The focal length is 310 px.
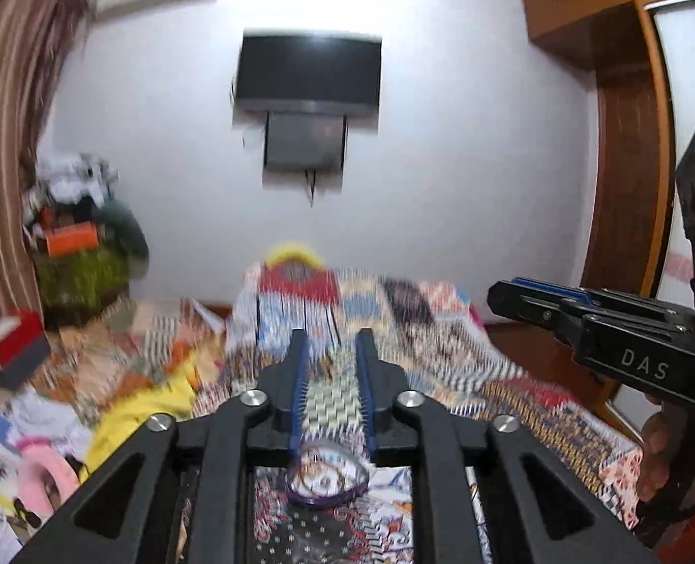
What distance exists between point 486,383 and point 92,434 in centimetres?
81.4

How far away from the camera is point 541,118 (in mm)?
1566

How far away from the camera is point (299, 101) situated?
1.337m

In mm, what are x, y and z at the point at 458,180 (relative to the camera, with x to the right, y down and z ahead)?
(642, -572, 1639)

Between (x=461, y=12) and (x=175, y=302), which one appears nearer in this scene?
(x=175, y=302)

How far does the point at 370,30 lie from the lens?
1289mm

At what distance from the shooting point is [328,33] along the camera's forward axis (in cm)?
122.6

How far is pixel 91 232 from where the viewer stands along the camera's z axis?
1083 mm

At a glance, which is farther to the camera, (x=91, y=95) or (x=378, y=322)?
(x=91, y=95)

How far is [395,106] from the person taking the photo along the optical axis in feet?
4.792

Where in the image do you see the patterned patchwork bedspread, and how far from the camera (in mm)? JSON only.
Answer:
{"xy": [511, 390], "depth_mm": 498}

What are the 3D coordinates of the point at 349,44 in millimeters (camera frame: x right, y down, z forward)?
(24, -1207, 1260)

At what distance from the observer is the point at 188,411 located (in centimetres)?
48.9

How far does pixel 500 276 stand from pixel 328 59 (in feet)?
5.436

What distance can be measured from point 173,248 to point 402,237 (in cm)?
129.2

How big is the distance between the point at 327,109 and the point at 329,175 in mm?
347

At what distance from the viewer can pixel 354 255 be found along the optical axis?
1.720m

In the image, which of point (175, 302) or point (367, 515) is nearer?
point (367, 515)
